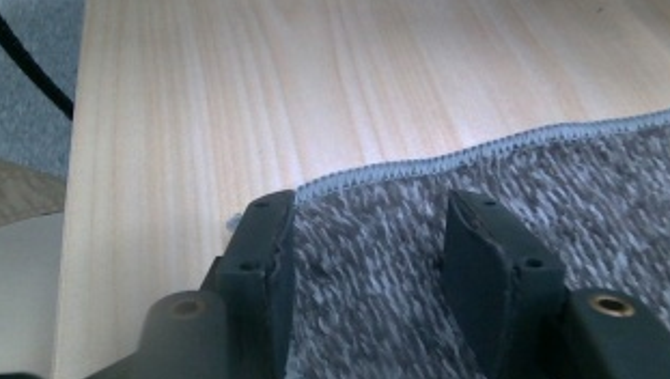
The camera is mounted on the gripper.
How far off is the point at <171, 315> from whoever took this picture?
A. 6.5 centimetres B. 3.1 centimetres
A
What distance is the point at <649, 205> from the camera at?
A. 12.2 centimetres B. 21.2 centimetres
A
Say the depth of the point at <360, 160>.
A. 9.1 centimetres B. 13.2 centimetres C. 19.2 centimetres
B
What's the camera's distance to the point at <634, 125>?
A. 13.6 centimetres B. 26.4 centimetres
A
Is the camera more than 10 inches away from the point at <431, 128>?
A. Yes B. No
B
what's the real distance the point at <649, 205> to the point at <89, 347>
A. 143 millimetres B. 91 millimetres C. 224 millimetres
A
